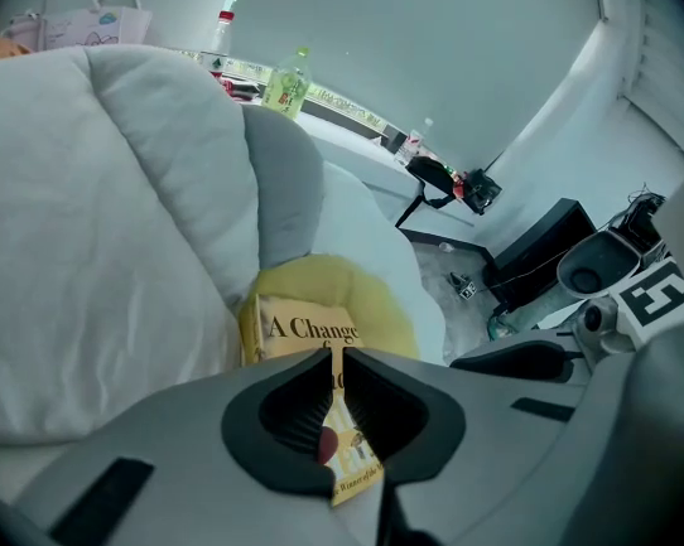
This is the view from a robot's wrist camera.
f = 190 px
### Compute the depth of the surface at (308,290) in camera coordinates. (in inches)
It's about 12.9 in away.

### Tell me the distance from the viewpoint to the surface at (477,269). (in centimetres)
Roughly 157.1 cm.

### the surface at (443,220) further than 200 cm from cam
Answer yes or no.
No

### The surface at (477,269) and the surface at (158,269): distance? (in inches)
It's about 79.6 in.

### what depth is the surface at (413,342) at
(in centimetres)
It's 38.5 cm away.

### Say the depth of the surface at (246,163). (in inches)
The surface at (246,163) sits about 9.0 in away.

